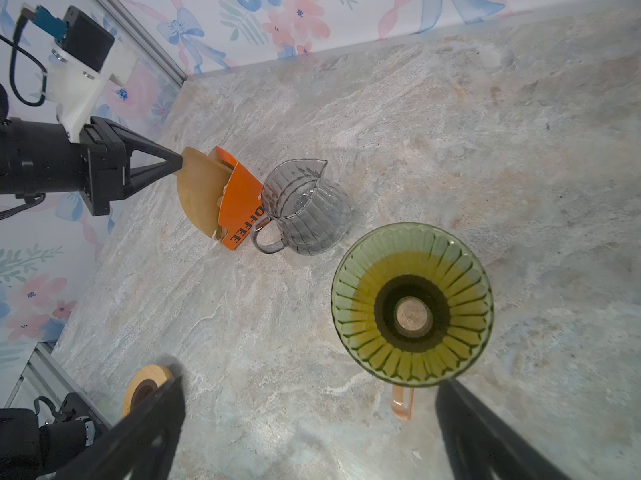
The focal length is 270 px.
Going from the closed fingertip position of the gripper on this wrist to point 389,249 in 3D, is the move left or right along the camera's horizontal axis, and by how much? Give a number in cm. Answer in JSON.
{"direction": "right", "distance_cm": 5.5}

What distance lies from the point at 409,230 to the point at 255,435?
31.6cm

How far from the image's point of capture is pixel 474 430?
8.1 centimetres

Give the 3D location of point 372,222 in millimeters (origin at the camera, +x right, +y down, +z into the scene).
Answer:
(70, -22, 373)

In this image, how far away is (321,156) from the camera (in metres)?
0.45

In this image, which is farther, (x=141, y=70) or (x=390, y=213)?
(x=141, y=70)

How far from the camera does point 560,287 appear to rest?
271 millimetres

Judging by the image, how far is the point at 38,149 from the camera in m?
0.22

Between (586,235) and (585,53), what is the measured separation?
0.726 feet

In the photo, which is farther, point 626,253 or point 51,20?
point 626,253

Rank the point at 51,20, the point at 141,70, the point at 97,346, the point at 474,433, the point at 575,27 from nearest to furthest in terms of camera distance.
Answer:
the point at 474,433
the point at 51,20
the point at 575,27
the point at 97,346
the point at 141,70

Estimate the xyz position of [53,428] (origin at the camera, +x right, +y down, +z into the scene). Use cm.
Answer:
(-41.1, 27.2, 39.8)

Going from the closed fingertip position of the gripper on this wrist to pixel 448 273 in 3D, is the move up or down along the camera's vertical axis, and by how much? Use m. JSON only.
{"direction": "up", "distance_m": 0.028}

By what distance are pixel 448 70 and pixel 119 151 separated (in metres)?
0.44

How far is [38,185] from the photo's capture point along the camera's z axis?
0.23m

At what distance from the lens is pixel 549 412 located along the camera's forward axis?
244 mm

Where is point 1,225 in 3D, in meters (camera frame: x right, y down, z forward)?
(-0.647, -0.028, 0.520)

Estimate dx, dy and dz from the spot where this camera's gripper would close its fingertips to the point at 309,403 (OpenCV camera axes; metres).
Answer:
(-0.010, 0.135, 0.232)

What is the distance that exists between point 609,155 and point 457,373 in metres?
0.31

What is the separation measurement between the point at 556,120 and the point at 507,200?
10.7 centimetres

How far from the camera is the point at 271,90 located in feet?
1.84

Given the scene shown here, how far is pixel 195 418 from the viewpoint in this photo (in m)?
0.38

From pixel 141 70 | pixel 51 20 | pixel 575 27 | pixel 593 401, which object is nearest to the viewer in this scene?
pixel 51 20

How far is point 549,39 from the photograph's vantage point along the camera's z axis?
1.173 ft

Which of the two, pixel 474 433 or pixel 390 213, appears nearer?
pixel 474 433

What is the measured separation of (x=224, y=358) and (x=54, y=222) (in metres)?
0.55

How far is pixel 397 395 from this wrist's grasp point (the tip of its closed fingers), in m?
0.20
